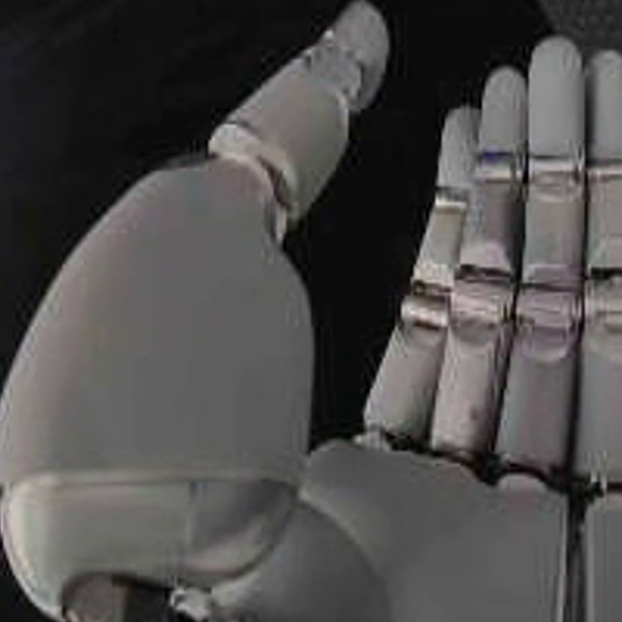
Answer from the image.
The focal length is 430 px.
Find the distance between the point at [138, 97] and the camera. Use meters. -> 0.893 meters
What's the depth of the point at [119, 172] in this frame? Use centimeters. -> 86.3 centimeters
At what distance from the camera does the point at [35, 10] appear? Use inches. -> 46.0 inches
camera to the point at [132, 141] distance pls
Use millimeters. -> 868 millimeters
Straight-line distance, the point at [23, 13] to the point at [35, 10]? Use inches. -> 3.7 inches
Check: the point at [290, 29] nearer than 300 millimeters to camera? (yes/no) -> no
